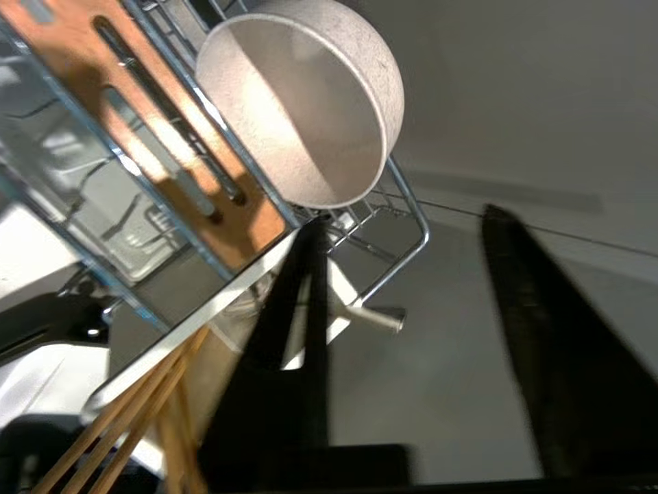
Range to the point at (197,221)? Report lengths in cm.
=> 25.6
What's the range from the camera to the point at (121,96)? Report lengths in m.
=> 0.231
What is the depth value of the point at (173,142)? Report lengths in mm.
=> 243
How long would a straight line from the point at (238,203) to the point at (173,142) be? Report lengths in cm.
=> 4.6
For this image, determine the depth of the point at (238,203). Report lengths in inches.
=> 10.4
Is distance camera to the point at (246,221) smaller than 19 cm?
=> No
